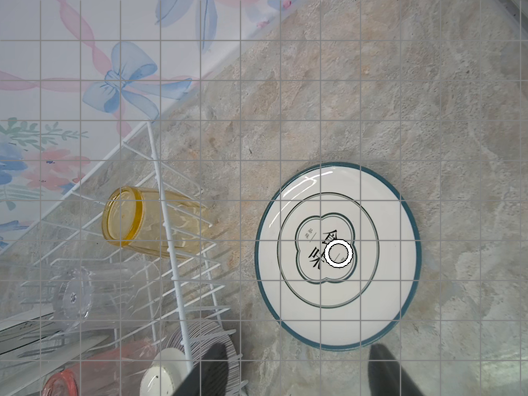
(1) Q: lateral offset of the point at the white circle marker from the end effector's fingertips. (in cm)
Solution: About 4.6 cm to the right, I think.
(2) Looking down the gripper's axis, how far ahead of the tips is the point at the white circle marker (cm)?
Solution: That'd be 16.7 cm.
